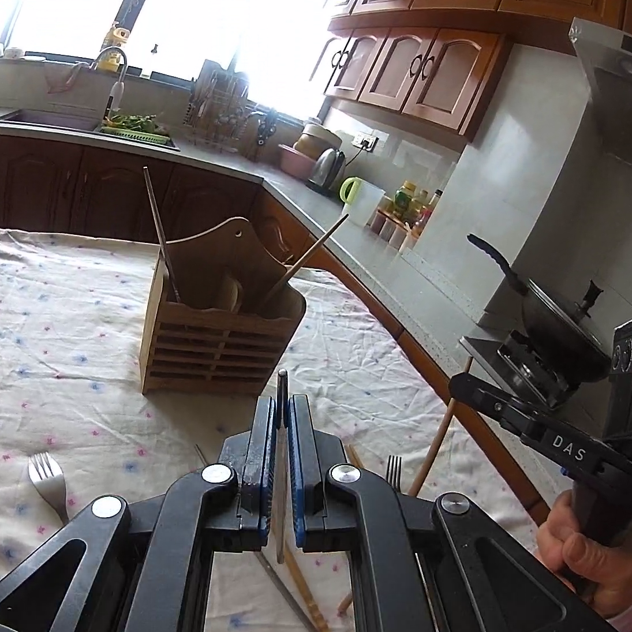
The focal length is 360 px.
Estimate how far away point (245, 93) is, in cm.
147.9
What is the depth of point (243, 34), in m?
1.523
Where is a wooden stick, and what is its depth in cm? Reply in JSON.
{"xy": [306, 594], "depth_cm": 23.2}
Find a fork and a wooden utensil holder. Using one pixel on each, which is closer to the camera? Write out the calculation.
Fork: at (46, 474), depth ≈ 22.3 cm
Wooden utensil holder: at (197, 346), depth ≈ 34.1 cm
Compare the depths: 22.3 < 34.1
Closer: fork
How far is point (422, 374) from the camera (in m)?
0.666
